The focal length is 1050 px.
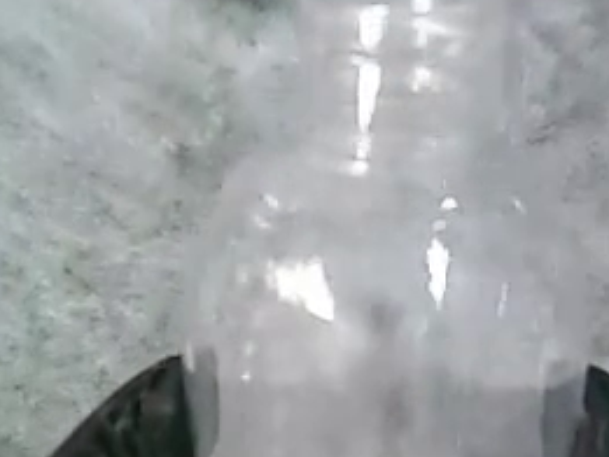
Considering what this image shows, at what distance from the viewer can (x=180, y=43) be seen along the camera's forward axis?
0.184 metres

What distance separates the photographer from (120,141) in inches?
7.76

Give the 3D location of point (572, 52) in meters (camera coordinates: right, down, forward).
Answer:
(0.046, -0.030, 0.175)

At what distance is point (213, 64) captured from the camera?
0.608 feet

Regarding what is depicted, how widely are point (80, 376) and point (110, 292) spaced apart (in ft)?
0.081

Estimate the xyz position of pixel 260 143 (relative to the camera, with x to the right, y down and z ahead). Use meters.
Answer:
(-0.008, -0.015, 0.193)

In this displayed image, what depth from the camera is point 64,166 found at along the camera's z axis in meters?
0.202

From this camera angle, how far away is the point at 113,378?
0.231m

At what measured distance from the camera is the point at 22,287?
22.0 centimetres

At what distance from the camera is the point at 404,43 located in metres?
0.166

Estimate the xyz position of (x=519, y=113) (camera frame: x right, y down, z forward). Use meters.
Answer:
(0.038, -0.020, 0.182)

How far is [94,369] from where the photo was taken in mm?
231

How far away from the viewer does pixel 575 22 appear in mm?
172

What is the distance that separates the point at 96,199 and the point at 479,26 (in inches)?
3.19
